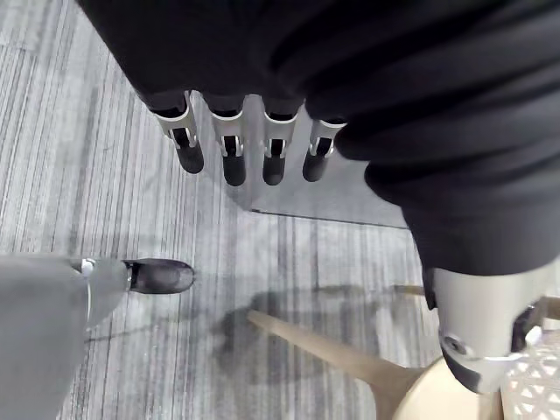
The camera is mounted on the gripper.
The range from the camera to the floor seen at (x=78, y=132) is 522 mm.
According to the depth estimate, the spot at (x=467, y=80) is 46 mm from the camera.
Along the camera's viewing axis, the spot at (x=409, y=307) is 682 mm out.
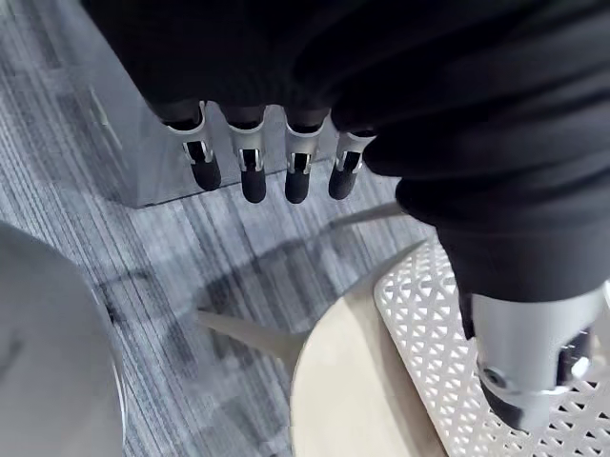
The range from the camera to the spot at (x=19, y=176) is 451 mm.
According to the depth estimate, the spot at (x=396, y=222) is 826 mm from the camera.
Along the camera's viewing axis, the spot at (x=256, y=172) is 158 mm out.
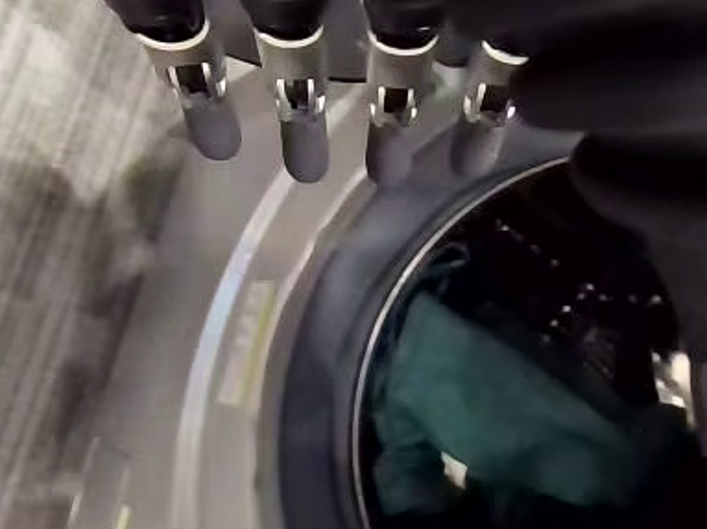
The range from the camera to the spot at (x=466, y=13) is 64 mm.
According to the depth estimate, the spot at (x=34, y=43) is 630 mm from the camera.
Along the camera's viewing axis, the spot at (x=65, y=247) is 641 mm out.
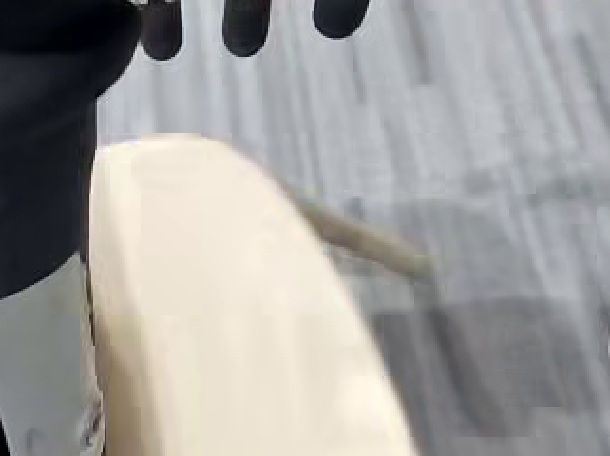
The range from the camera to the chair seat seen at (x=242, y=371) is 206 mm.
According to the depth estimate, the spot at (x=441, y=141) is 633 mm from the camera.
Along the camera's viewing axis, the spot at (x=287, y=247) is 210 mm out.
